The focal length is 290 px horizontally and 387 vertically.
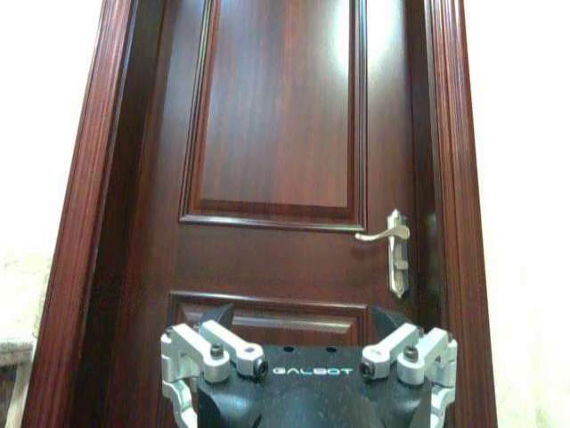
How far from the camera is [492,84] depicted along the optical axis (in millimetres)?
609

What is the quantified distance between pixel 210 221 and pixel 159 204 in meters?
0.127

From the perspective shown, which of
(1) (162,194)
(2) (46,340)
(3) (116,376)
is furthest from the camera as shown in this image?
(1) (162,194)

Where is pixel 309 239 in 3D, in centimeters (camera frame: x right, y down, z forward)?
(4.4, 4.1, 65.2)

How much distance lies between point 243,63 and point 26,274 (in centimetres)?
57.8

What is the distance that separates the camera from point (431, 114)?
24.05 inches

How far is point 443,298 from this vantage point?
53.1 cm

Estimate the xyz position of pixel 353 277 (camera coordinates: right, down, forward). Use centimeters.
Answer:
(13.7, 10.2, 63.1)

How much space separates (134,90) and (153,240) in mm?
267

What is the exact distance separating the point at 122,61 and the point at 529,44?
0.891 metres

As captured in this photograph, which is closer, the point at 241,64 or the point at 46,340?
the point at 46,340

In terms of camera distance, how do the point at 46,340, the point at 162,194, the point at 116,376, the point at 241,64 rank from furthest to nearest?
the point at 241,64 > the point at 162,194 > the point at 116,376 > the point at 46,340

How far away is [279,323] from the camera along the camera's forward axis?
61.7 cm

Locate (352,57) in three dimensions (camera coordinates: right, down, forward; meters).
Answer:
(0.161, -0.305, 0.749)

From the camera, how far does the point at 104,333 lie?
0.580 meters

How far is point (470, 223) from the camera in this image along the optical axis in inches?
21.04

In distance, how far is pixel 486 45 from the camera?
629 millimetres

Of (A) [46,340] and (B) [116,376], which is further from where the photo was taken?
(B) [116,376]

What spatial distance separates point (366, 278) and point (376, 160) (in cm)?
21.1

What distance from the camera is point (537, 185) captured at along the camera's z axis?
21.96 inches

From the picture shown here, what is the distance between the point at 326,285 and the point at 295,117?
1.040 ft

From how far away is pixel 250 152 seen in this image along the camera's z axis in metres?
0.703

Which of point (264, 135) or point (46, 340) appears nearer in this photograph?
point (46, 340)
